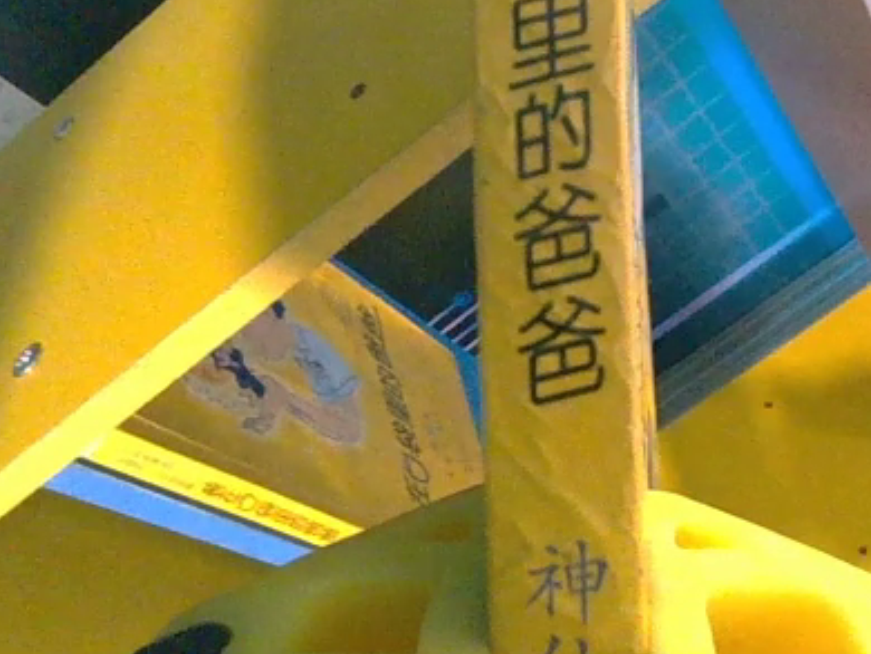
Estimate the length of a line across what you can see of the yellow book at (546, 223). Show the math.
Actual size ≈ 1.2 cm
Endpoints: (475, 226), (636, 220)
Apparent size = √((636 − 475)² + (226 − 220)²) = 161 px
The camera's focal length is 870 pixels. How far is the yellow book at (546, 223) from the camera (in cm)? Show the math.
Depth = focal length × actual size / apparent size = 870 × 1.2 / 161 = 6.5 cm
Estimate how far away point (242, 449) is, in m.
0.284
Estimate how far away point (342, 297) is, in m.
0.409
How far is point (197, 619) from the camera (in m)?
0.065
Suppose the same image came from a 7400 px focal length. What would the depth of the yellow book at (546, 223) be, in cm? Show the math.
Depth = focal length × actual size / apparent size = 7400 × 1.2 / 161 = 55.2 cm
